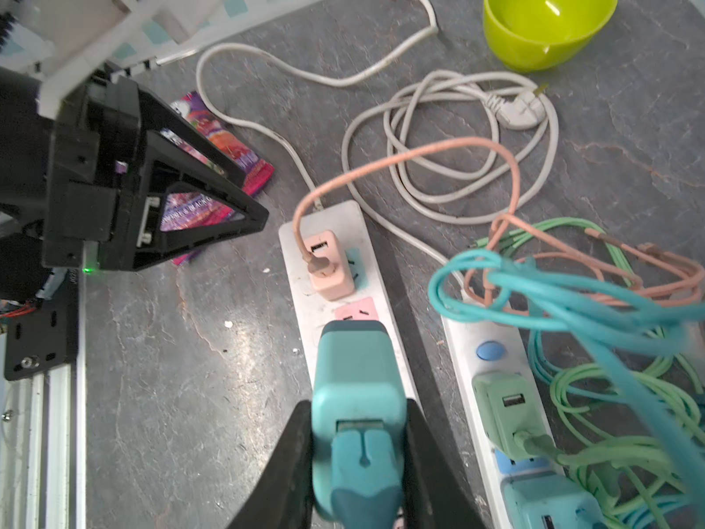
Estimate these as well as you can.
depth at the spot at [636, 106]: 0.28 m
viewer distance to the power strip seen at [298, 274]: 0.26 m
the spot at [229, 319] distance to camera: 0.29 m
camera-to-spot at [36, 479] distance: 0.28 m
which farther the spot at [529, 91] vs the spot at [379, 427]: the spot at [529, 91]
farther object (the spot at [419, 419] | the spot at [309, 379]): the spot at [309, 379]
